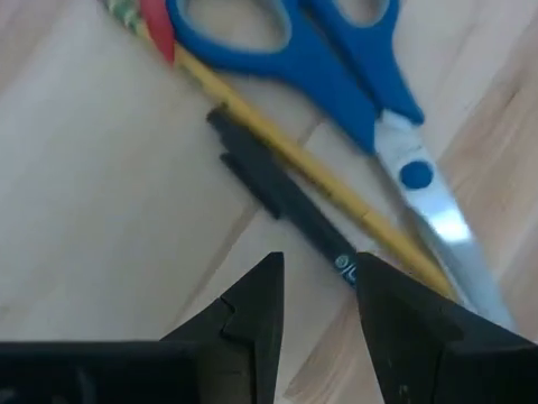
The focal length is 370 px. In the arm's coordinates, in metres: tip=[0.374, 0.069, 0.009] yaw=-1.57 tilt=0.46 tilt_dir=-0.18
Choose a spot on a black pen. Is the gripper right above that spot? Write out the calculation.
Black pen: pixel (284, 202)
Going straight down, the gripper lands at: (311, 263)
Offset right in the picture ≈ -0.010 m
Offset up in the picture ≈ 0.021 m
Picture right, in the arm's axes = (cos(yaw), sin(yaw)) = (cos(-1.57), sin(-1.57)) = (0.001, -1.000)
Picture up, in the arm's axes = (-sin(yaw), cos(yaw)) = (1.000, 0.001)
Move = offset right × picture right + offset up × picture up = -0.010 × (0.001, -1.000) + 0.021 × (1.000, 0.001) = (0.021, 0.010) m
Goal = tip + move = (0.374, 0.069) + (0.021, 0.010) = (0.395, 0.079) m
Length of the move = √(0.021² + 0.010²) = 0.023 m
Lined up (within 0.02 m)? 0.023 ≥ 0.02, so no
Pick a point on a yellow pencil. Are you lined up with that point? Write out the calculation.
Yellow pencil: pixel (299, 165)
Going straight down, the gripper lands at: (311, 263)
Offset right in the picture ≈ -0.005 m
Offset up in the picture ≈ 0.034 m
Picture right, in the arm's axes = (cos(yaw), sin(yaw)) = (cos(-1.57), sin(-1.57)) = (0.001, -1.000)
Picture up, in the arm's axes = (-sin(yaw), cos(yaw)) = (1.000, 0.001)
Move = offset right × picture right + offset up × picture up = -0.005 × (0.001, -1.000) + 0.034 × (1.000, 0.001) = (0.034, 0.005) m
Goal = tip + move = (0.374, 0.069) + (0.034, 0.005) = (0.408, 0.074) m
Length of the move = √(0.034² + 0.005²) = 0.034 m
Lined up (within 0.02 m)? 0.034 ≥ 0.02, so no
